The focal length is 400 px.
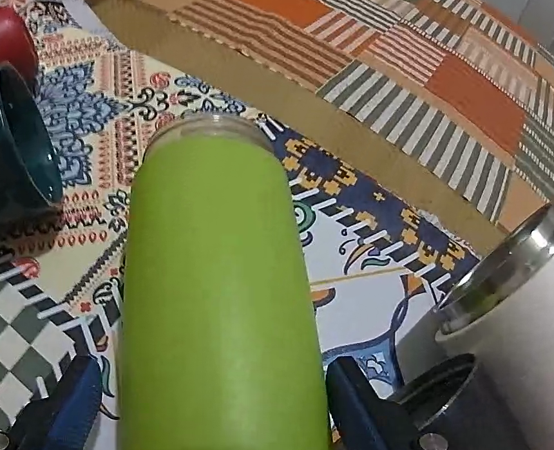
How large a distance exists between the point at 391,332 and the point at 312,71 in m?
0.452

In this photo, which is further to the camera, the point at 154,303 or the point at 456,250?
the point at 456,250

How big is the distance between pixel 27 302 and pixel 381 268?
0.162 m

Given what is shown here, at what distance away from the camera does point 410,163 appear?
0.481 metres

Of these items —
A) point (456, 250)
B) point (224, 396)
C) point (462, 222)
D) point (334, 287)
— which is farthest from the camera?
point (462, 222)

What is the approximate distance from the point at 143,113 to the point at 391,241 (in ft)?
0.492

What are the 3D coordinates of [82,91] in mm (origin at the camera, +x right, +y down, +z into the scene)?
(-115, -86, 215)

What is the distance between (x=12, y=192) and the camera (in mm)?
123

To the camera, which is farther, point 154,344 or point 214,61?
point 214,61

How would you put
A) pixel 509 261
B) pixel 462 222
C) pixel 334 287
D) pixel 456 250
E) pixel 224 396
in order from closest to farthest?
pixel 224 396
pixel 509 261
pixel 334 287
pixel 456 250
pixel 462 222

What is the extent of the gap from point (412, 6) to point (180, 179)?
827 millimetres

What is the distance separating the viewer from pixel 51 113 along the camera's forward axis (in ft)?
0.662

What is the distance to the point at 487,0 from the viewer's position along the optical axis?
144.5 cm

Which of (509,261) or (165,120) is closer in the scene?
(509,261)

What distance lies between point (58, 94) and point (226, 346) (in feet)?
0.667

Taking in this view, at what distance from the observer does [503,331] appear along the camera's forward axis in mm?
112

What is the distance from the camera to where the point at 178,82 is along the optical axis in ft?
0.747

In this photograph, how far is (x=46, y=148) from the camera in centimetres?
16.8

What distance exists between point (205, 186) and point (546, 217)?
121mm

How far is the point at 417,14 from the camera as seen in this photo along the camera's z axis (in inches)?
27.93

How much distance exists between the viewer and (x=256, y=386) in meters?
0.088

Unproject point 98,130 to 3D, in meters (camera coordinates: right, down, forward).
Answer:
(-0.096, -0.054, 0.200)

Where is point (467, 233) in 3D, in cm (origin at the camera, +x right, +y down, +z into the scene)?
(23.3, 0.5, 44.6)
